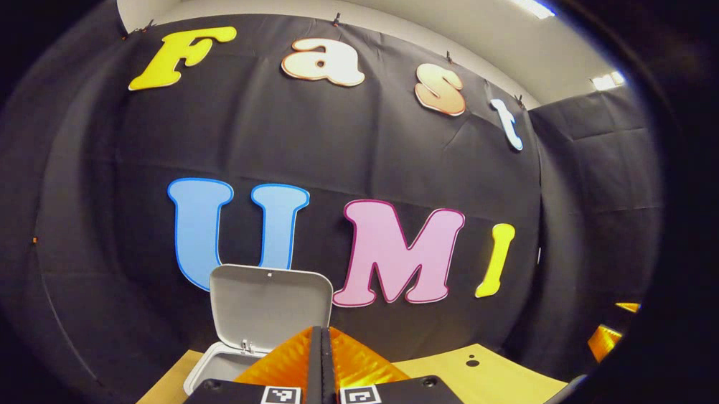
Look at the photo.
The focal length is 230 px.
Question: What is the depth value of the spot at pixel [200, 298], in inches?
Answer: ~16.9 inches

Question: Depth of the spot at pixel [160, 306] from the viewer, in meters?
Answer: ~0.391 meters

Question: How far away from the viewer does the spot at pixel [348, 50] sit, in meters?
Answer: ~0.542 meters

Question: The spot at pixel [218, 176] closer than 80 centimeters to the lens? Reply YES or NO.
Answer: YES

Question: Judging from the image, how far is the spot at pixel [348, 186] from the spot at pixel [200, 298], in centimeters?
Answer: ~50.0 centimeters

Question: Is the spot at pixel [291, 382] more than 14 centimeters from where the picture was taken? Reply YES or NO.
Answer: NO

